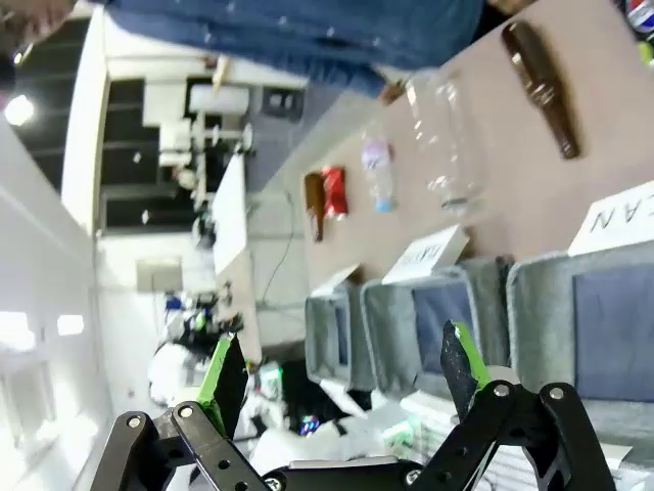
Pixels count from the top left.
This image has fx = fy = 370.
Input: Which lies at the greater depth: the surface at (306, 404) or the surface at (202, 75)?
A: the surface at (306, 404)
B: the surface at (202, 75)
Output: B
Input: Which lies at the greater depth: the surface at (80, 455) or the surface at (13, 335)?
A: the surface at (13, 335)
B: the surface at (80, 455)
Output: B
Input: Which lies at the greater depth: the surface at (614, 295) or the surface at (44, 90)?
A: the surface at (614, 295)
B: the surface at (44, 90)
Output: B
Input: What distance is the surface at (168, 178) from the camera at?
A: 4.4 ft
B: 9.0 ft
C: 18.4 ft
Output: C
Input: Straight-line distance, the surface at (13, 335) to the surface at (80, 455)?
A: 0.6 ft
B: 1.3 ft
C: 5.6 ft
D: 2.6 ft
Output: C
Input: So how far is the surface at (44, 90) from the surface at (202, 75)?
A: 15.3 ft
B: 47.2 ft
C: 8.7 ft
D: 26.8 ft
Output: C
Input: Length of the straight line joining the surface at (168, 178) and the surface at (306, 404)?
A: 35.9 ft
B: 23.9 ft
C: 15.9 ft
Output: C
